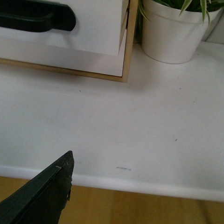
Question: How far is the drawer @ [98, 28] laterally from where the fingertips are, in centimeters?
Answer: 4.6 centimeters left, more or less.

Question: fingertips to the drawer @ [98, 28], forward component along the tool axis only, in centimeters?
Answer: Looks like 16.1 centimeters.

